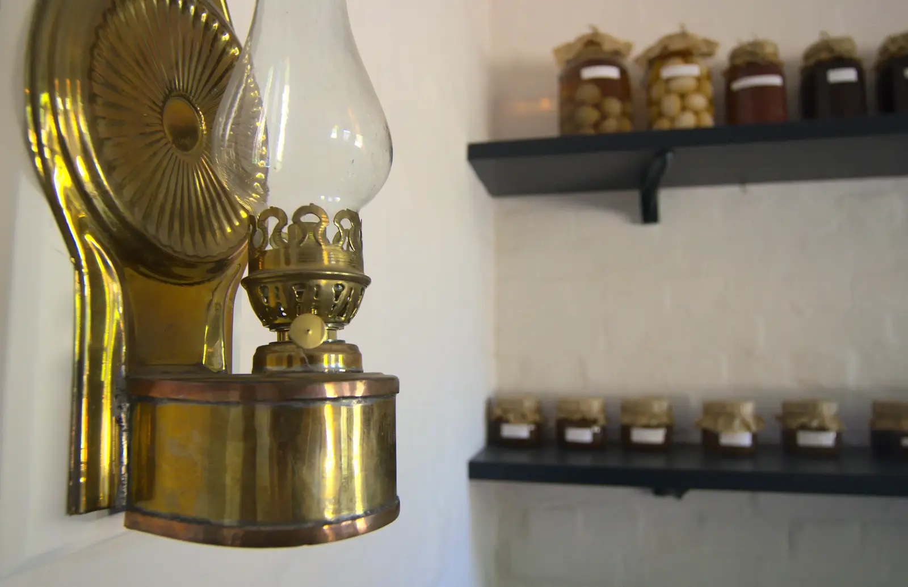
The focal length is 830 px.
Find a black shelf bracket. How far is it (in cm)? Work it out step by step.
Position in the image: (653, 185)
Edges: (644, 223), (663, 150)
Span in the image = √((663 − 644)² + (223 − 150)²) = 75 px
Real span ≈ 10.7 cm
Distance from the camera = focal length × real span ÷ span in the image = 830 × 10.7 ÷ 75 = 118.4 cm
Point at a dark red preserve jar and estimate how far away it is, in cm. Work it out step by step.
Position in the image: (756, 84)
Edges: (755, 41), (756, 124)
Span in the image = √((756 − 755)² + (124 − 41)²) = 83 px
Real span ≈ 11.1 cm
Distance from the camera = focal length × real span ÷ span in the image = 830 × 11.1 ÷ 83 = 111.0 cm
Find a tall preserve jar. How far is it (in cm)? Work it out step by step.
Position in the image: (594, 84)
Edges: (593, 26), (595, 134)
Span in the image = √((595 − 593)² + (134 − 26)²) = 108 px
Real span ≈ 14.8 cm
Distance from the camera = focal length × real span ÷ span in the image = 830 × 14.8 ÷ 108 = 113.7 cm
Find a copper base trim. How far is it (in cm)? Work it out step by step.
Position in the image: (260, 533)
Edges: (129, 528), (396, 517)
Span in the image = √((396 − 129)² + (528 − 517)²) = 267 px
Real span ≈ 14.1 cm
Distance from the camera = focal length × real span ÷ span in the image = 830 × 14.1 ÷ 267 = 43.8 cm
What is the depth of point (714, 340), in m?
1.20
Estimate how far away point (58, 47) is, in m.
0.46
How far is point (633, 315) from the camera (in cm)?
122.9
